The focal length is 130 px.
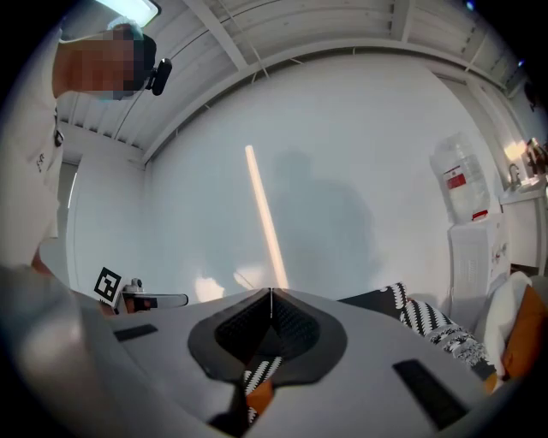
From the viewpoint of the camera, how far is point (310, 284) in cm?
68.9

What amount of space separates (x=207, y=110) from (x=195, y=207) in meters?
1.204

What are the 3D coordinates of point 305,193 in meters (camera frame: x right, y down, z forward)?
(0.182, -0.163, 0.739)

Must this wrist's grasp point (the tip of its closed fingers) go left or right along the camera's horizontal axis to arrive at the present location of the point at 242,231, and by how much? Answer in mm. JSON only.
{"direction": "left", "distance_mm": 205}

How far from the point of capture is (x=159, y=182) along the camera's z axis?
52.39 inches

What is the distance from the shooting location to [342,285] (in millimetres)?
631

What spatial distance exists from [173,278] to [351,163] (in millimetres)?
1819

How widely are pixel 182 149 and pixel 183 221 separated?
2.887 ft

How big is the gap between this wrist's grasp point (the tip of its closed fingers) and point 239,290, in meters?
0.876

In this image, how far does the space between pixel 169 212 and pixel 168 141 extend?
1.166 metres

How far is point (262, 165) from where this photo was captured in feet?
2.775

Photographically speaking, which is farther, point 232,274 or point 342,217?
point 232,274

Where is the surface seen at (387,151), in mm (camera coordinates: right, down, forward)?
(690, -427, 585)

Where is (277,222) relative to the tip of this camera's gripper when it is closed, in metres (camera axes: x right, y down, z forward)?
(0.029, -0.045, 0.674)

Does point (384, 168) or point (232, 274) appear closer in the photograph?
point (384, 168)

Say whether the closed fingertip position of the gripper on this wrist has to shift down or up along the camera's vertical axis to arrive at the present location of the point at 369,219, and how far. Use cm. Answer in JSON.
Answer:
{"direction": "up", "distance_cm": 6.5}

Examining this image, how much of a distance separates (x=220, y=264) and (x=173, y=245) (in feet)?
2.156

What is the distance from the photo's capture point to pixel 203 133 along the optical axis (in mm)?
1112

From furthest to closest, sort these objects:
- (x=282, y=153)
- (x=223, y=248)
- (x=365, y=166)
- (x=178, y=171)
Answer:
(x=178, y=171) → (x=223, y=248) → (x=282, y=153) → (x=365, y=166)

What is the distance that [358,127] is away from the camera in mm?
646

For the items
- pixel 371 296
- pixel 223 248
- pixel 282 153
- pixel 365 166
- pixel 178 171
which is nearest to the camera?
pixel 371 296

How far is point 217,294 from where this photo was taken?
89.5cm

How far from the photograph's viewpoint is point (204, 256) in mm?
956

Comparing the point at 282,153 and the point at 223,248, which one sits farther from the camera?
the point at 223,248

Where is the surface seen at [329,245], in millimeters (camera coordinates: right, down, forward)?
(302, 129, 675)

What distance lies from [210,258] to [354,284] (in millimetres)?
995

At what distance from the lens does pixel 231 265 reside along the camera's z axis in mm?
865
